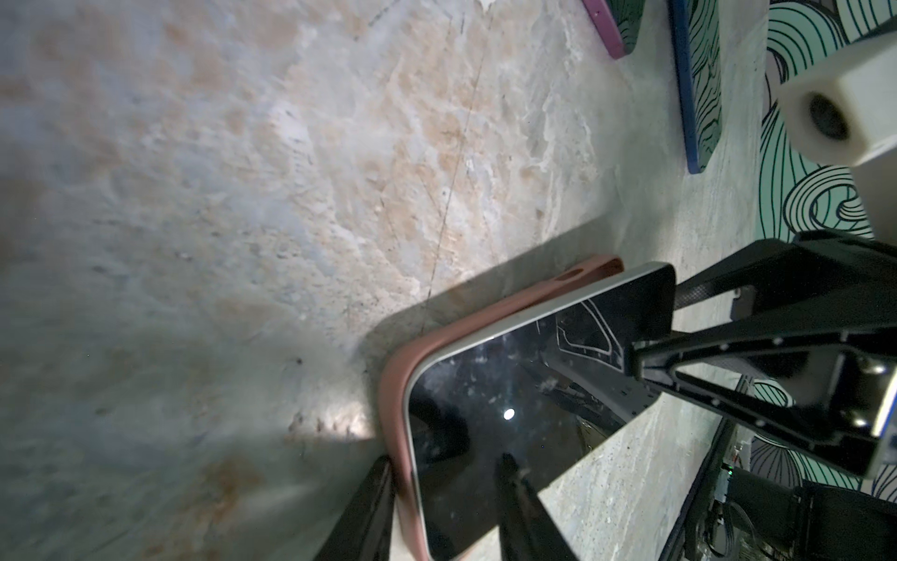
Question: For the quickest grab of the blue case located at (694, 82), should the gripper parked at the right or left edge of the picture be used?
Answer: right

Question: Suppose the image is mirrored so that its top and bottom trade places. Is the magenta case located at (611, 24) then on the right or left side?
Answer: right

Question: If I poke the blue case located at (694, 82) on its left side, will it slide toward the centre of the photo?
Answer: no

